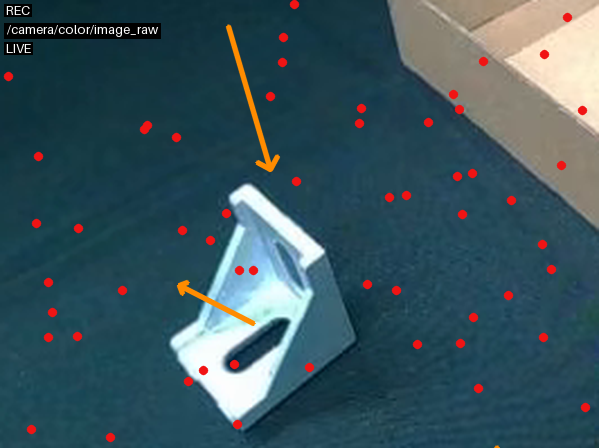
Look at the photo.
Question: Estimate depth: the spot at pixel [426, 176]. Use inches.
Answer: Approximately 11.1 in

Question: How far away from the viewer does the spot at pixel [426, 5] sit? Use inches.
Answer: Approximately 11.0 in

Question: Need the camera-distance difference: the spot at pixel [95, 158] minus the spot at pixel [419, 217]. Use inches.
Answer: Approximately 2.1 in

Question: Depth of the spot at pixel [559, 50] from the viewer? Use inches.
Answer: Approximately 12.1 in

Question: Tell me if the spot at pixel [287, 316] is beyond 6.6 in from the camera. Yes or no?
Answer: Yes

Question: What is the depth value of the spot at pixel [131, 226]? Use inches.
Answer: Approximately 11.8 in

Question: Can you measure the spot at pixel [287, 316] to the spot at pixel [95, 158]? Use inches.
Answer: Approximately 4.3 in

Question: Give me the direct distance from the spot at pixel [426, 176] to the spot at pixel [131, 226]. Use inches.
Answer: Approximately 3.8 in

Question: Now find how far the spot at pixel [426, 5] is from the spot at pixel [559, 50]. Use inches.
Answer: Approximately 2.3 in

